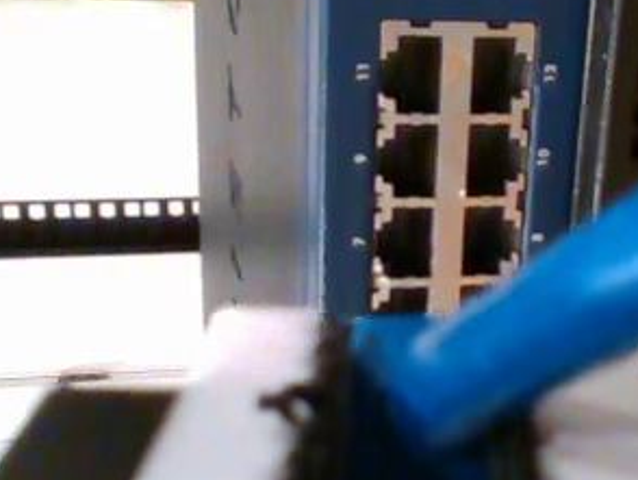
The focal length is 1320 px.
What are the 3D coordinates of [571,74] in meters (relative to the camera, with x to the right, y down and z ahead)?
(0.042, -0.027, 0.218)

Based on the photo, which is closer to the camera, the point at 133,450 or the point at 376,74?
the point at 133,450

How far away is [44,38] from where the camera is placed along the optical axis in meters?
2.549

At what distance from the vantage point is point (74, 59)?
2.560 m

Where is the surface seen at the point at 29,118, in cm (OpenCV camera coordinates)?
(-53.1, -22.1, 255.7)

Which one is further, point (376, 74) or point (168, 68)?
point (168, 68)

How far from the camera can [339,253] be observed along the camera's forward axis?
220 millimetres

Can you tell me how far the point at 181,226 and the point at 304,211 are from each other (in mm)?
700

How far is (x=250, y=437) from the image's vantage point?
0.275ft

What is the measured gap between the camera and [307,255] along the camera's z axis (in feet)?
0.745

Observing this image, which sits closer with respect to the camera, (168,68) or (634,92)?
(634,92)

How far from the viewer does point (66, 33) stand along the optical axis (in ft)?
8.376

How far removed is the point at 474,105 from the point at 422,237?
0.078 feet

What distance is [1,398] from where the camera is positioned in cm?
285.2

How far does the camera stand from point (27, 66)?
254.9 centimetres

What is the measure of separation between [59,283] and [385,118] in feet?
8.801

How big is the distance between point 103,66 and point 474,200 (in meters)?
2.405

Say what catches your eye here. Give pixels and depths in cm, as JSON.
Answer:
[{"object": "blue switch", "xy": [448, 153], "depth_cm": 21.9}]
